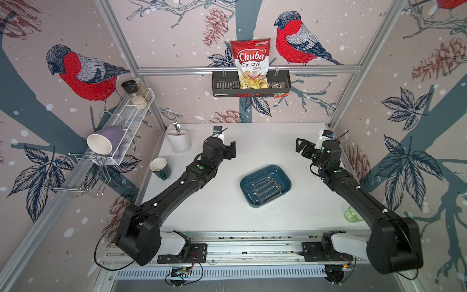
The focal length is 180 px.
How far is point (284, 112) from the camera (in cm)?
122.2
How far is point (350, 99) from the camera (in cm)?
107.2
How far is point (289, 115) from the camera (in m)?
1.235
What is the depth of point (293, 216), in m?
0.855
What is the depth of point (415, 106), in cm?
68.2
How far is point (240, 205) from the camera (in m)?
0.893
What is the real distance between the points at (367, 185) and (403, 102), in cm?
45.5
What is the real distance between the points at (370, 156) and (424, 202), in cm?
31.3
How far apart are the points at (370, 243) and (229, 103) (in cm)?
96.1
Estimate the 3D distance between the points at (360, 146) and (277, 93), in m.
0.564
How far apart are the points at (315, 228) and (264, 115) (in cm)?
73.9
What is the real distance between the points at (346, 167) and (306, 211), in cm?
39.5
